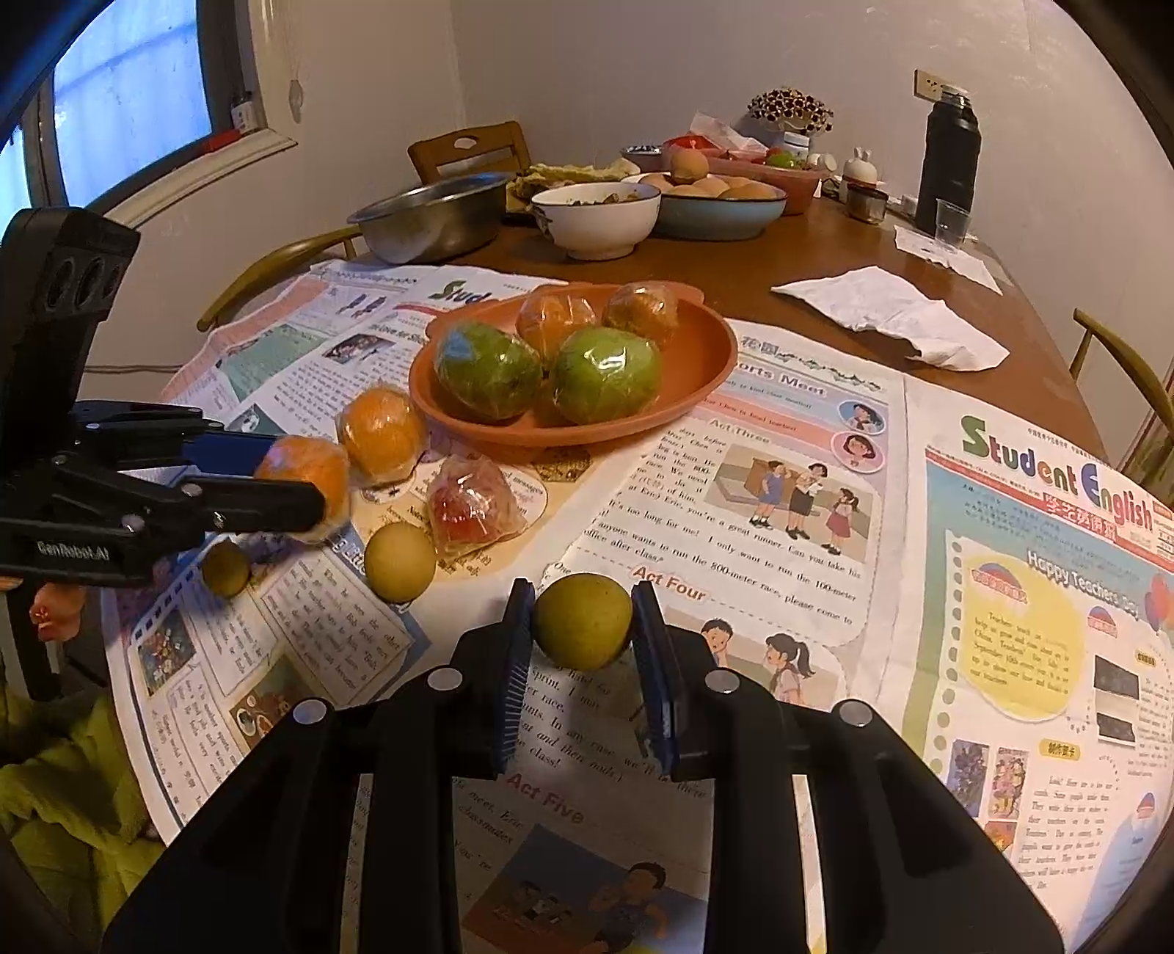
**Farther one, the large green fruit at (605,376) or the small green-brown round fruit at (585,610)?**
The large green fruit, by depth.

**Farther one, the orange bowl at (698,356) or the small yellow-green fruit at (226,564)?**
The orange bowl, by depth.

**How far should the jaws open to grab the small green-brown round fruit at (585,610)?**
Probably around 2.4 cm.

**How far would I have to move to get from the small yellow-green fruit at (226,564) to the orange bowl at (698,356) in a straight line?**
It's about 24.1 cm.

